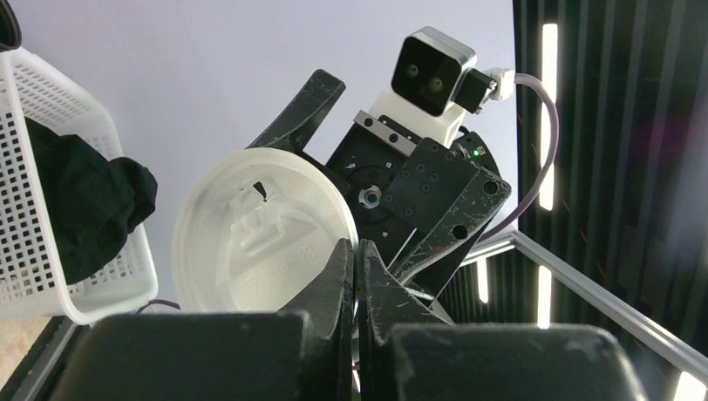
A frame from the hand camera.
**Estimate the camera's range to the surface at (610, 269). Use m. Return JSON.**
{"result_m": 2.26}

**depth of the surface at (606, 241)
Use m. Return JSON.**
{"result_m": 2.25}

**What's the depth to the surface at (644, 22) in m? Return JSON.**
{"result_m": 1.71}

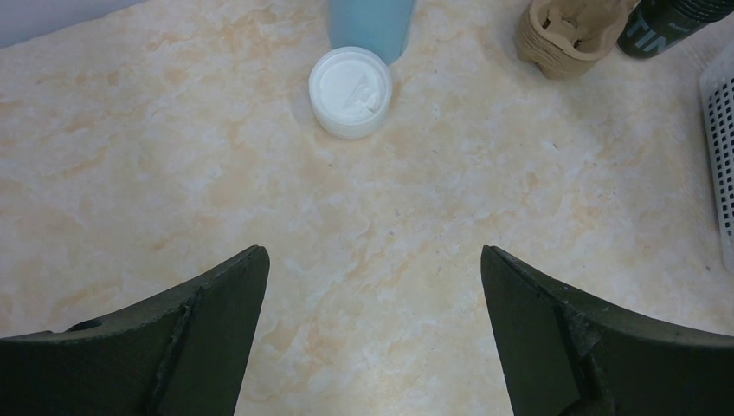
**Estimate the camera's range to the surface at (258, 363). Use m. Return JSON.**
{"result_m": 0.40}

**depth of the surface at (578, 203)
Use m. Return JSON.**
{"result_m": 0.46}

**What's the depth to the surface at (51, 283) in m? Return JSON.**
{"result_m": 0.40}

